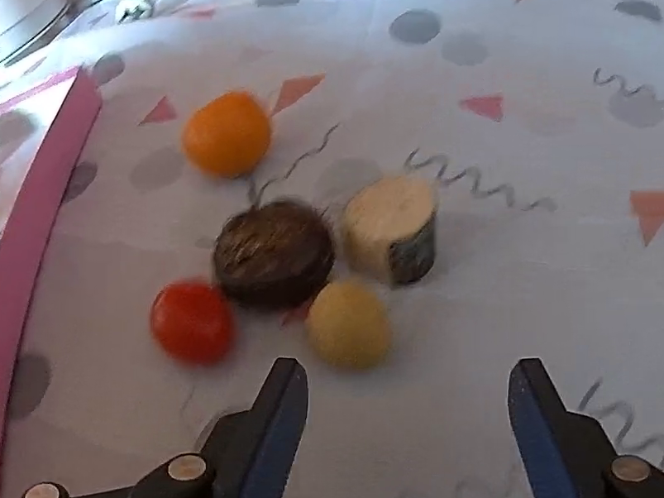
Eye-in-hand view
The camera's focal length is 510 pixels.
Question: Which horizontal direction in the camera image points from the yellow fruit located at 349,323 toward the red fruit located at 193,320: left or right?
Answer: left

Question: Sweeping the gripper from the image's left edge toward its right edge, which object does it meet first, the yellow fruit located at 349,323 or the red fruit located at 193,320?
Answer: the red fruit

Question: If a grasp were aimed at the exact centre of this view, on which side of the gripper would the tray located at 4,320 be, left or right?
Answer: left

